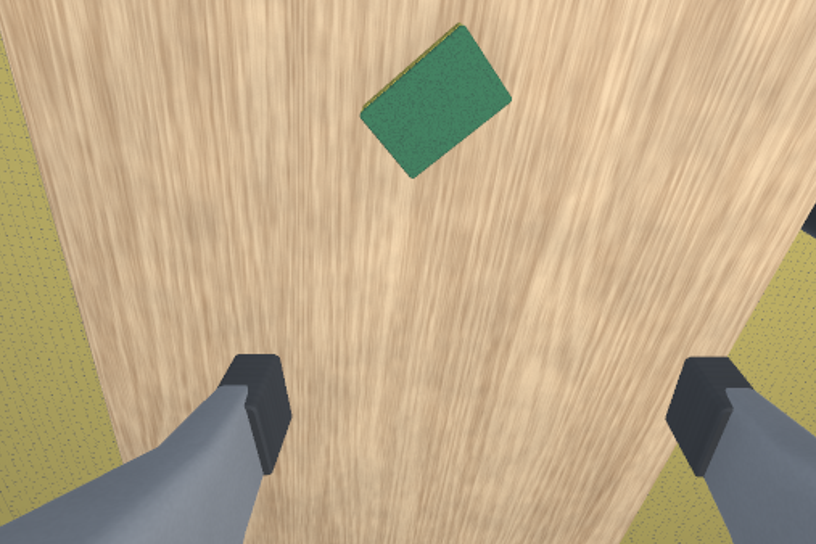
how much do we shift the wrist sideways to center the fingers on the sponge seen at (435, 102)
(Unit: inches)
0.5 in left
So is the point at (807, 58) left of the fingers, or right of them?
Right
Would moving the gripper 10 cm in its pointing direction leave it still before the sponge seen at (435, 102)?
Yes
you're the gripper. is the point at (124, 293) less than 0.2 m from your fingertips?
No
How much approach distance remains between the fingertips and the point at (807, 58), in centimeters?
32.2 cm
